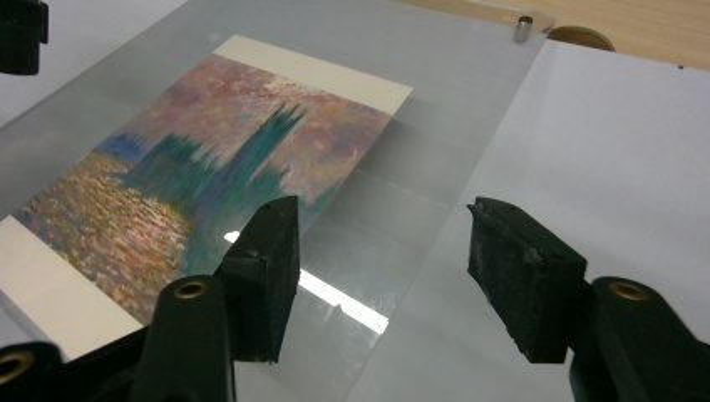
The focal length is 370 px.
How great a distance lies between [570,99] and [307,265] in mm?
169

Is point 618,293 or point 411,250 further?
point 411,250

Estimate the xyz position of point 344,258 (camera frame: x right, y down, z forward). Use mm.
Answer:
(-5, 30, 185)

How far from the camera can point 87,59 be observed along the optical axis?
12.01 inches

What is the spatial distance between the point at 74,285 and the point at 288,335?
9.1 cm

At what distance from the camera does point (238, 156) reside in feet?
0.573

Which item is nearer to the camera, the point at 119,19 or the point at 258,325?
the point at 258,325

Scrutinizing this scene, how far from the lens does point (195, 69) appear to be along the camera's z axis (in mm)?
225

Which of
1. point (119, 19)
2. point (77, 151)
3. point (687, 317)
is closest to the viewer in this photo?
point (687, 317)

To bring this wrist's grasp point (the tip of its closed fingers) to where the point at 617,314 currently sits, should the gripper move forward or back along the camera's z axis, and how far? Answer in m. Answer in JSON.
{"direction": "back", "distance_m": 0.052}

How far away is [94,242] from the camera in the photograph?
0.156m

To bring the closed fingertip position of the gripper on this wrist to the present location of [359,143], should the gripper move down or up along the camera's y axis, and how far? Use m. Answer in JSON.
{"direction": "up", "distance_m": 0.033}

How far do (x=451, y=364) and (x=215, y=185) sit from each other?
0.430 feet

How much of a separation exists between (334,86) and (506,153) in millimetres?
100

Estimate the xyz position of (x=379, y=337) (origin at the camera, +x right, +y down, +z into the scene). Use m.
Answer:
(0.011, 0.063, 0.166)

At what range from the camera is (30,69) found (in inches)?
6.97

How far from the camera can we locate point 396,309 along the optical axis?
170mm

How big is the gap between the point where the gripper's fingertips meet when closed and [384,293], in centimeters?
7.3

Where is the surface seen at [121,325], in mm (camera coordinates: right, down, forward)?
(-84, 45, 130)

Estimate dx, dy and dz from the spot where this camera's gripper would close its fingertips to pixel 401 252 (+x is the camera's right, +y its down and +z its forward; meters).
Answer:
(0.014, 0.019, 0.069)

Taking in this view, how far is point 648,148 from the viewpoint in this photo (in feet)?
0.587

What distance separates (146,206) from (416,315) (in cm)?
13.2

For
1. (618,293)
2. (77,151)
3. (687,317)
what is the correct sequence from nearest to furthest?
(618,293) → (687,317) → (77,151)

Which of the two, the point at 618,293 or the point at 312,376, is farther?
the point at 312,376

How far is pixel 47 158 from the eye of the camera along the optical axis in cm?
26.1

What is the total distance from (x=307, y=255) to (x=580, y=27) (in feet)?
0.732

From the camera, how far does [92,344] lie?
12.2 cm
